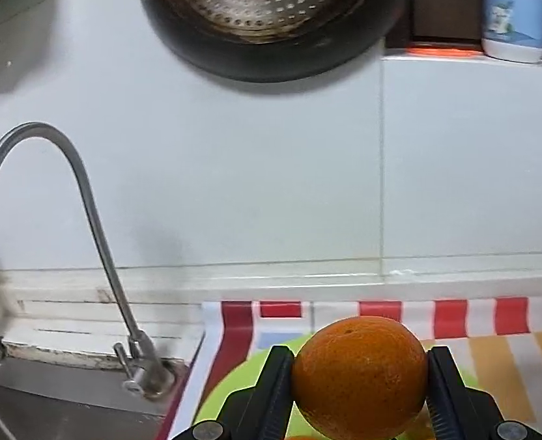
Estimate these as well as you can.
Seen from the camera, the point at (78, 375) lies at a depth of 37.8 centimetres.
Looking through the camera, the point at (82, 262) is about 43.1 centimetres away.
Looking through the camera, the point at (29, 183) is about 39.8 centimetres away.
The straight-line distance between the point at (29, 183) and the point at (292, 193) is 30.3 centimetres.
